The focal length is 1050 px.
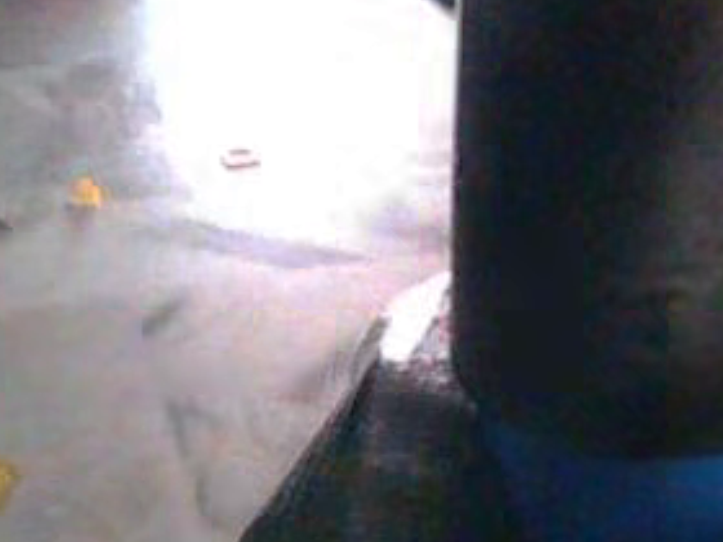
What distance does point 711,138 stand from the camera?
2.12 inches

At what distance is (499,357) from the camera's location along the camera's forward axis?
64 millimetres

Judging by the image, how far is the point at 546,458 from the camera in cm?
6.4

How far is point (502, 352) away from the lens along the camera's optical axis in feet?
0.208

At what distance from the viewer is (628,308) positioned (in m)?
0.058

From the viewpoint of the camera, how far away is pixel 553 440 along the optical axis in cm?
6.3

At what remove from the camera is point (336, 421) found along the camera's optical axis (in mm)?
70

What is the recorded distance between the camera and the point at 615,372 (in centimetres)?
5.9

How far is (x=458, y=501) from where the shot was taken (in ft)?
0.206

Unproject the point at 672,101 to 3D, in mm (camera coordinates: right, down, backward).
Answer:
(16, -9, -53)
